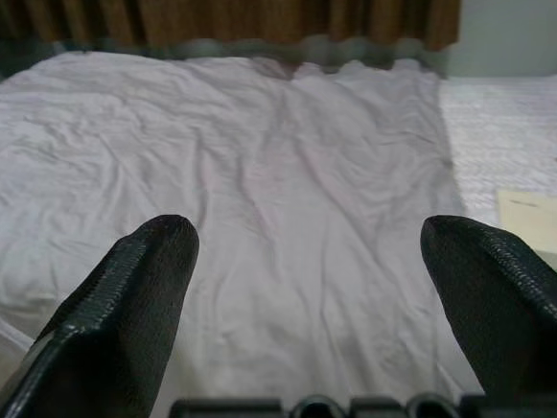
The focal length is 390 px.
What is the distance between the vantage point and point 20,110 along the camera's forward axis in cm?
95.4

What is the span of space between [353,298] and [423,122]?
20.05 inches

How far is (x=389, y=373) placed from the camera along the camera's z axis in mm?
435

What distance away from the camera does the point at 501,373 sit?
0.228ft

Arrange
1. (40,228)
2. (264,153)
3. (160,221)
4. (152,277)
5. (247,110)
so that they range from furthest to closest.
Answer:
(247,110), (264,153), (40,228), (160,221), (152,277)

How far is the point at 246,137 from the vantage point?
2.678 ft

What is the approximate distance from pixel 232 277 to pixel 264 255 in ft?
0.175

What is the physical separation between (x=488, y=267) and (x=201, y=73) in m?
1.169

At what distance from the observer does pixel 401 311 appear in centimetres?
45.4

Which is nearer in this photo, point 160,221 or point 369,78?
point 160,221

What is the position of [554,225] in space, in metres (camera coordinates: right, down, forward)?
(0.399, 0.024, 0.552)

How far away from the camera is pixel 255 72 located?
1138mm

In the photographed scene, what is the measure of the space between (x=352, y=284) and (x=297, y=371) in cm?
12.2

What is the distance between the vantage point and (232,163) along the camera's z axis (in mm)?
722

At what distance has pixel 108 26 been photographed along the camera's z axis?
46.55 inches

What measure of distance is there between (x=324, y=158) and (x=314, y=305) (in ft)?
1.095

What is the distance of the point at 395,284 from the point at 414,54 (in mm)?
861

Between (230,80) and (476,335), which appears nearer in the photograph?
(476,335)

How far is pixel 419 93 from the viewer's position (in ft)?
3.125

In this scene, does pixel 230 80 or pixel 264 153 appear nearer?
pixel 264 153

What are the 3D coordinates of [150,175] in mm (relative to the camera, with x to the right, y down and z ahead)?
(-231, -59, 700)

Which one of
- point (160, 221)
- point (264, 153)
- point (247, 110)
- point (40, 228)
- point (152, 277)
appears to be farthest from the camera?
point (247, 110)

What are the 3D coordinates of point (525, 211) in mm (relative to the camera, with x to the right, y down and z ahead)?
(377, 4, 583)
